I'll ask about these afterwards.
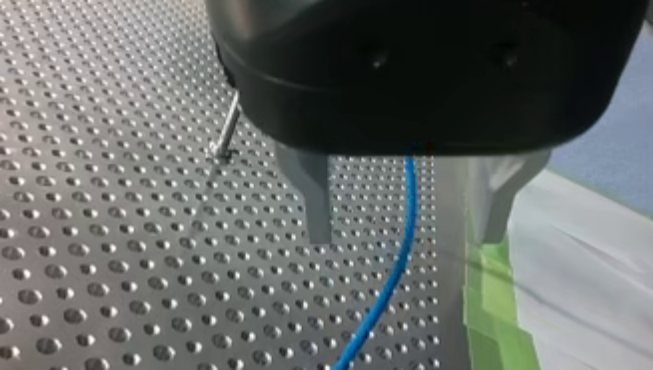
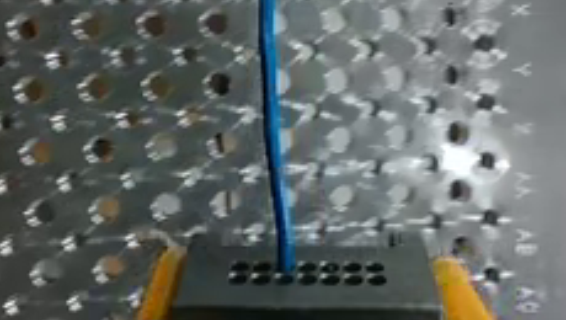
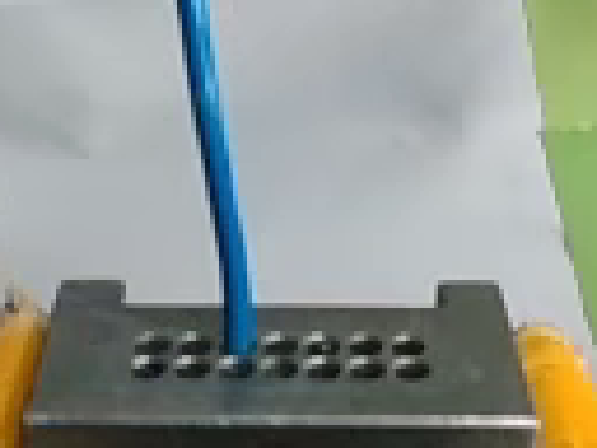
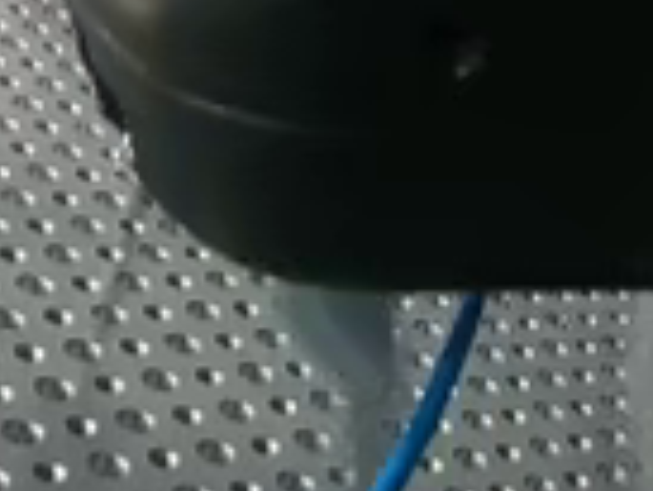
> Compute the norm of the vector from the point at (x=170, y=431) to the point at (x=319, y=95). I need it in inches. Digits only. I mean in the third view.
14.1
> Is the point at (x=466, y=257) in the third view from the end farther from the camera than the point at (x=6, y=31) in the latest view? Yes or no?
no
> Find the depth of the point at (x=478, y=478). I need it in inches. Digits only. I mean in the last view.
14.3
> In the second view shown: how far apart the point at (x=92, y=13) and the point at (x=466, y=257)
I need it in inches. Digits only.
5.9
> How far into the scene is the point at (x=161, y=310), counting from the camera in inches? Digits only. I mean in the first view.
11.1
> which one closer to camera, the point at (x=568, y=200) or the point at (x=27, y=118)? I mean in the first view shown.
point at (x=27, y=118)
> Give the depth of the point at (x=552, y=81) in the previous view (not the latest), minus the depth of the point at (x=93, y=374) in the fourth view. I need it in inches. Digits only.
3.4
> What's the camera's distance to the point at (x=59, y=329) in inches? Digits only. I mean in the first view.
9.9
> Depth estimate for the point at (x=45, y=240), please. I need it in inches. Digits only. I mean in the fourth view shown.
15.7
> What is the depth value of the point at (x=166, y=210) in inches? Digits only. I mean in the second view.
9.7
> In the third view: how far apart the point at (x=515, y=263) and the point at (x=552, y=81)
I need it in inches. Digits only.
3.4
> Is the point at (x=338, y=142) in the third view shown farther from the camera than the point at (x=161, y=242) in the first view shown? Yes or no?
yes
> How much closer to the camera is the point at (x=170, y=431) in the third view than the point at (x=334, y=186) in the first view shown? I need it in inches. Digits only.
13.9
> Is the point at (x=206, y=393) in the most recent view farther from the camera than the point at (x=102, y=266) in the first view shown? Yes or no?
yes
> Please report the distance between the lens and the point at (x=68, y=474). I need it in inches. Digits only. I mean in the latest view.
12.3
